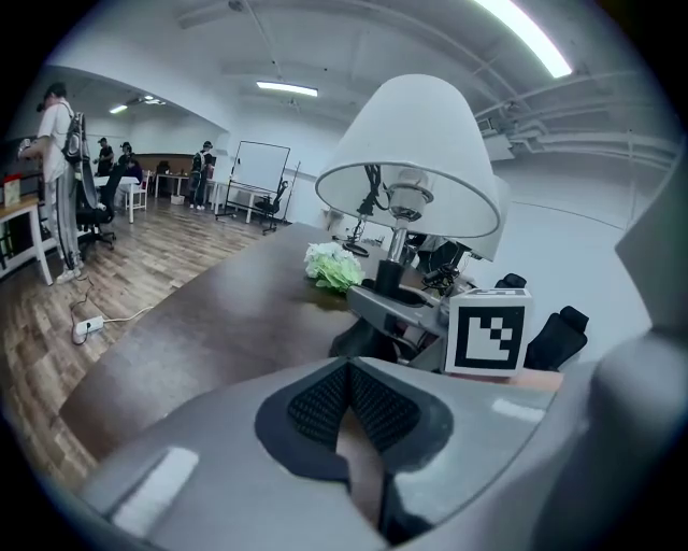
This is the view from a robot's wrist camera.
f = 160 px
Operator: Please tell me the depth of the surface at (380,272) as seen from the camera. I need it in m. Answer in JSON.
Robot: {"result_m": 0.194}
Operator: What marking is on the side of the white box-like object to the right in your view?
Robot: It has a black-and-white square marker with a blocky pattern.
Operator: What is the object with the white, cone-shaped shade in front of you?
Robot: A lamp
Operator: checking depth order, the lamp located at (415,151) or the surface at (292,394) nearer the camera? Answer in JSON.
Robot: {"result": "surface at (292,394)"}
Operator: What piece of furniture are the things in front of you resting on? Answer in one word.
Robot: Table
